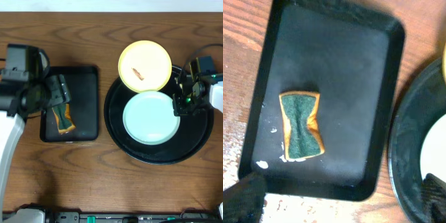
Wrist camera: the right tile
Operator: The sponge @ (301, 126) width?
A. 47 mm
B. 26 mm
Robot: A
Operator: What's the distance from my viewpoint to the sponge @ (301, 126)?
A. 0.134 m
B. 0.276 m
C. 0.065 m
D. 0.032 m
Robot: B
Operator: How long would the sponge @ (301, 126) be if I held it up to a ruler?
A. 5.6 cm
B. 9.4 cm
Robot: B
